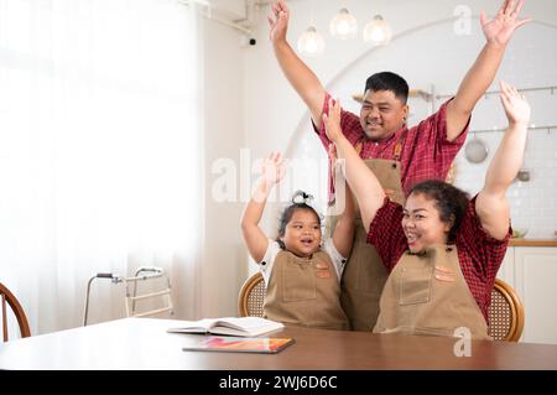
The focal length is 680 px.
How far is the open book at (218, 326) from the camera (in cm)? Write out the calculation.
Opposite edges: (170, 327), (284, 326)
True span ≈ 31.4 cm
Span in the image = √((284 - 170)² + (327 - 326)²) = 114 px
Depth = focal length × true span / span in the image = 680 × 31.4 / 114 = 187.3 cm
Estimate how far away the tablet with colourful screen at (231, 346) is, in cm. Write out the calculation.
Opposite edges: (183, 347), (285, 348)
True span ≈ 25.0 cm
Span in the image = √((285 - 183)² + (348 - 347)²) = 102 px
Depth = focal length × true span / span in the image = 680 × 25.0 / 102 = 166.7 cm
